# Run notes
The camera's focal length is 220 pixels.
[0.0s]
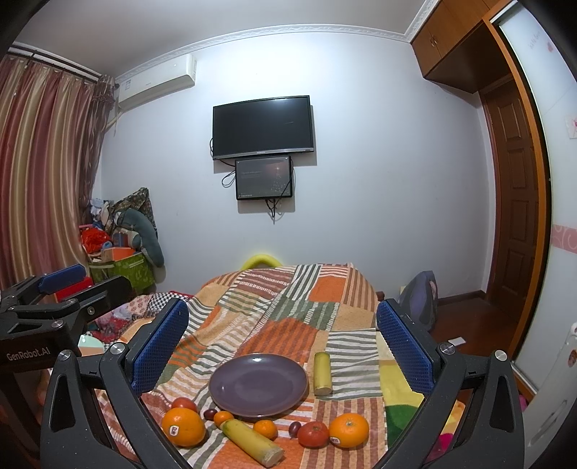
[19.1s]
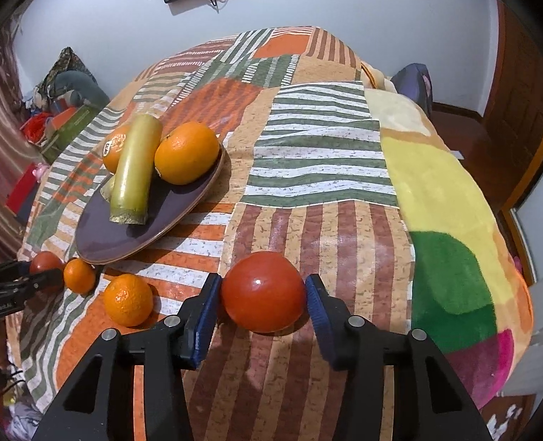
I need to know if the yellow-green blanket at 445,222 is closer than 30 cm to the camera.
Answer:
Yes
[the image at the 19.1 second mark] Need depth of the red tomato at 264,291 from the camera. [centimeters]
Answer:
Roughly 9.7 cm from the viewpoint.
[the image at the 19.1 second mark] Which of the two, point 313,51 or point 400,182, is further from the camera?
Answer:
Point 313,51 is further.
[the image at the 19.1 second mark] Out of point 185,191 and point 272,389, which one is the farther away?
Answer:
point 185,191
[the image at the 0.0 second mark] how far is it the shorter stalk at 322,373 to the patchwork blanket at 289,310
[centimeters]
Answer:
roughly 31.6 cm
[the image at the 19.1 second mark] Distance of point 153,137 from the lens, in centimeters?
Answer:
It's 17.5 cm away.
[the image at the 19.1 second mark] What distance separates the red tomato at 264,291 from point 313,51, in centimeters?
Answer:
Best guess: 52.4 cm.
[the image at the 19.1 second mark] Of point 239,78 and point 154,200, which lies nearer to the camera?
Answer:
Point 154,200, it seems.
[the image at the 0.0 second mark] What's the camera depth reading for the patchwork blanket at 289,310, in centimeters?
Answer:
Around 68.1 cm.
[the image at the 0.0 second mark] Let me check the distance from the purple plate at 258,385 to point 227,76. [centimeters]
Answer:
Somewhere around 195.3 cm.
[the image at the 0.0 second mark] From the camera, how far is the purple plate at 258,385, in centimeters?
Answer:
About 37.5 cm from the camera.
